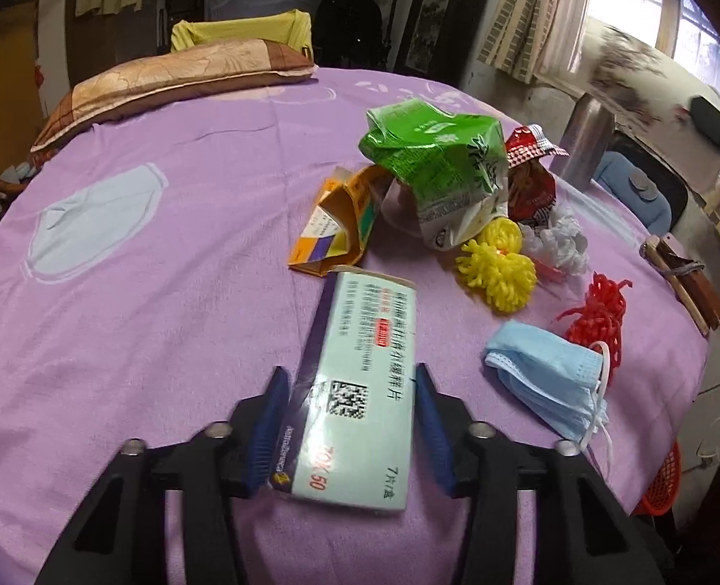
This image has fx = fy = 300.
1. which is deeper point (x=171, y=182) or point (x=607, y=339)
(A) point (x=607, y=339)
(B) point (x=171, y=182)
(B) point (x=171, y=182)
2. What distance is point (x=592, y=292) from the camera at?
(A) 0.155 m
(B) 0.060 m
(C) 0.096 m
(A) 0.155 m
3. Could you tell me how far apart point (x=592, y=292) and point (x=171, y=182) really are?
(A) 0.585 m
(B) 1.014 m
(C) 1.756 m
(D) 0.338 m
(D) 0.338 m
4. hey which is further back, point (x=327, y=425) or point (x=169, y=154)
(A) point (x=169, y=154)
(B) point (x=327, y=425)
(A) point (x=169, y=154)
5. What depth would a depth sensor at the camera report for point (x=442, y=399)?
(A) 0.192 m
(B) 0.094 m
(B) 0.094 m
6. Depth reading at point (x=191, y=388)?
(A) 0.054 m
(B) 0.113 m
(B) 0.113 m
